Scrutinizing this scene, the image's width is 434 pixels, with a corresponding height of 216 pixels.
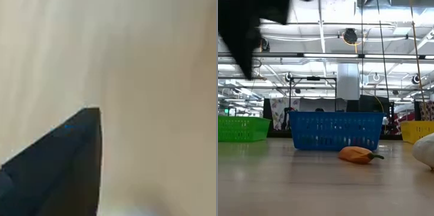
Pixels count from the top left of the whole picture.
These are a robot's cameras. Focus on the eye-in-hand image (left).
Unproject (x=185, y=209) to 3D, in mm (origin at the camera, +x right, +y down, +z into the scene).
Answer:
(36, 47, 221)

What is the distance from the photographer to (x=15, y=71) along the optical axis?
0.718 ft

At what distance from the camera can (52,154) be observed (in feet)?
0.269

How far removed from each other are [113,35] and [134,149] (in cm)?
5.3

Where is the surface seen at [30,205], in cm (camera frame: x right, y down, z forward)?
(-1.0, 1.3, 6.6)

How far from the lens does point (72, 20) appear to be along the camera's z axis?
21.0cm

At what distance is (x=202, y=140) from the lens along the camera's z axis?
0.213m

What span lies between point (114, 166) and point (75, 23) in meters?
0.068

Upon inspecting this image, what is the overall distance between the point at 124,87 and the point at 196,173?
52mm

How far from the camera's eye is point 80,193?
8.6cm

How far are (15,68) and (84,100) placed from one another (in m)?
0.035

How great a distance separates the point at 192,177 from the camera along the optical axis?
8.56 inches

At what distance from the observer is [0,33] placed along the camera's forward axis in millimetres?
216

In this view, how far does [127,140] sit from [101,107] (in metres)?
0.019

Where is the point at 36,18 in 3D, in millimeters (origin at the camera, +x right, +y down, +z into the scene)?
(-32, -41, 212)

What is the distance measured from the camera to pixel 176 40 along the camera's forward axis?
0.205m

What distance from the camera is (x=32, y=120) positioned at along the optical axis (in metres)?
0.223
